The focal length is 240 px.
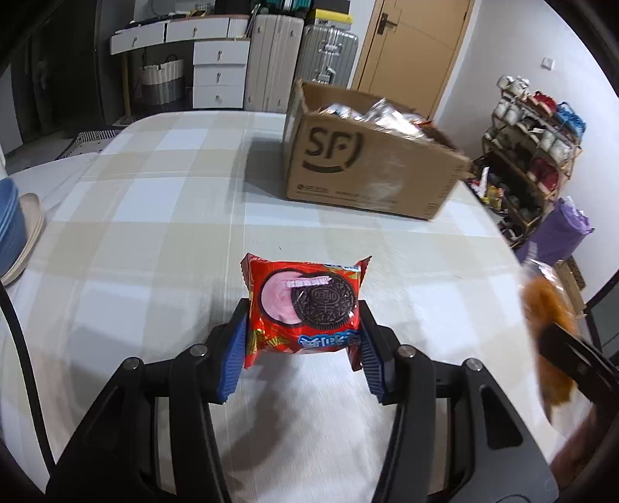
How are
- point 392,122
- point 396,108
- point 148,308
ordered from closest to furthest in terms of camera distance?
point 148,308 < point 392,122 < point 396,108

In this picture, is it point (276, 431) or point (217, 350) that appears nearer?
point (217, 350)

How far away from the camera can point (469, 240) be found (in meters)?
0.318

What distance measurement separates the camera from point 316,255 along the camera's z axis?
0.242m

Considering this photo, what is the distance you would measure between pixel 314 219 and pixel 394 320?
14.6 cm

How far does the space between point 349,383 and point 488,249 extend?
12.88 inches

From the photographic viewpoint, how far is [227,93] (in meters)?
1.473

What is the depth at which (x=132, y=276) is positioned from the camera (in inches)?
7.20

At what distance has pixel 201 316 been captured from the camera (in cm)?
17.9

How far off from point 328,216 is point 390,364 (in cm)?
22.9

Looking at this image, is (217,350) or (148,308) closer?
(217,350)

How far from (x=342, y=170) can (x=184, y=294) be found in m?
0.210

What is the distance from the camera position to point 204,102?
1492 millimetres

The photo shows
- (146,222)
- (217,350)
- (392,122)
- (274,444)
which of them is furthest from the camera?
(392,122)

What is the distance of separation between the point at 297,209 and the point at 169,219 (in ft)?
0.505

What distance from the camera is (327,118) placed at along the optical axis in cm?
21.2

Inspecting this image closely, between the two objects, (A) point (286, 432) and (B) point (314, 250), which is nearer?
(A) point (286, 432)

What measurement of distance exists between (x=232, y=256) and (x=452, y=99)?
10.336 ft

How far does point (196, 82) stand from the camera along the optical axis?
4.379 ft

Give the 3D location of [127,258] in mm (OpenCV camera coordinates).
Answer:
(-186, 8, 193)

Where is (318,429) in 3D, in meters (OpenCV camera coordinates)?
(0.007, 0.129, 0.137)

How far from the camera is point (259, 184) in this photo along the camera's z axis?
305 millimetres

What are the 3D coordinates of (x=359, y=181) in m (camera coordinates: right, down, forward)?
(0.060, -0.084, 0.272)
